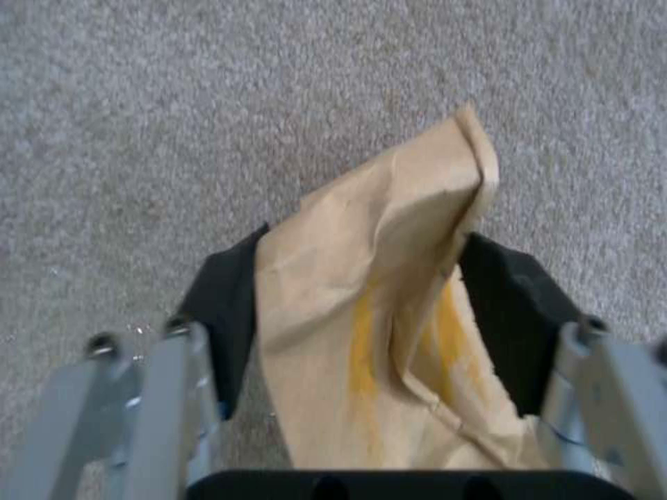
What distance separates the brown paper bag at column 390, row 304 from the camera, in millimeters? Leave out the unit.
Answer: 141
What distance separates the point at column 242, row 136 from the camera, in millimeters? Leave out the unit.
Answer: 163
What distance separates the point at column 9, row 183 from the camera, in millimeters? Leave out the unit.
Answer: 147
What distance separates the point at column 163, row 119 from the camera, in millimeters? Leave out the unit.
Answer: 156
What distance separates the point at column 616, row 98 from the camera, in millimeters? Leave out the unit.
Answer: 197
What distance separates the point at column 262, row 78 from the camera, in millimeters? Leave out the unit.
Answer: 162
